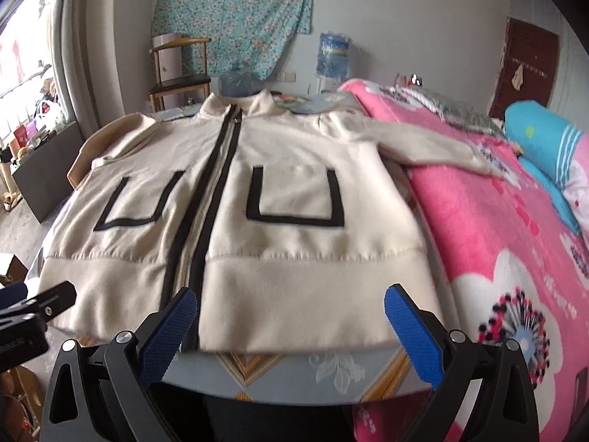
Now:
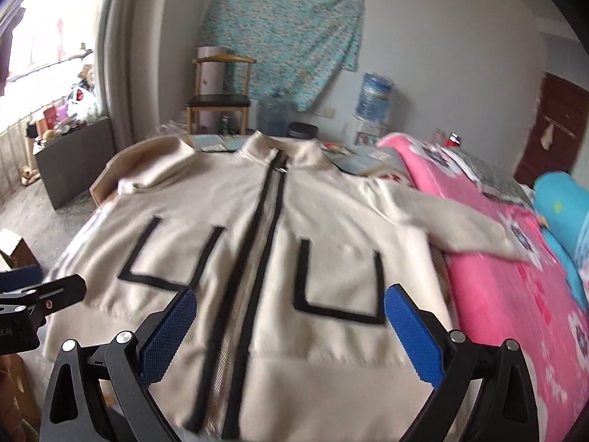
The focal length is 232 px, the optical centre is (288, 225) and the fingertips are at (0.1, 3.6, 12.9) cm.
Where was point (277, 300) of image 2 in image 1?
[230, 213]
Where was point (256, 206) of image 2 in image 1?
[213, 150]
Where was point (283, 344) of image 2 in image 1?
[235, 246]
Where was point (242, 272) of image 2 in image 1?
[200, 200]
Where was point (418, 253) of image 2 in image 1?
[371, 163]
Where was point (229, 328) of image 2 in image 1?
[187, 244]
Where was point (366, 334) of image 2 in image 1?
[322, 234]
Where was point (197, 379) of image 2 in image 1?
[159, 293]
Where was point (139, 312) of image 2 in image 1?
[109, 247]
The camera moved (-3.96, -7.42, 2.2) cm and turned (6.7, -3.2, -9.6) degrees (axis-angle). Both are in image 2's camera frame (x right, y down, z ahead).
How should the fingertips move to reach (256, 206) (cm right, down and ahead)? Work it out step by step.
In image 1: (213, 150)
Lens distortion: too large to triangulate
Depth ≈ 37.7 cm
Right of the camera = (x - centre x) · depth / focal length = (256 - 288) · 37.7 / 232 = -5.2 cm
Down from the camera = (y - centre y) · depth / focal length = (206 - 225) · 37.7 / 232 = -3.1 cm
Offset = (right, down, depth) - fingertips = (-5.2, -3.1, 37.7) - (0.1, 3.6, 12.9) = (-5.3, -6.7, 24.8) cm
Between the fingers? no
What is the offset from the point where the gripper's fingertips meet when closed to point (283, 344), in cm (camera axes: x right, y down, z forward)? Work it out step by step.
In image 1: (235, 246)
Lens distortion: too large to triangulate
Depth ≈ 19.5 cm
Right of the camera ≈ -0.4 cm
Down from the camera ≈ 11.1 cm
Offset = (right, down, depth) - fingertips = (-0.4, 11.1, 19.5) - (0.1, 3.6, 12.9) = (-0.5, 7.5, 6.6) cm
Between the fingers? no
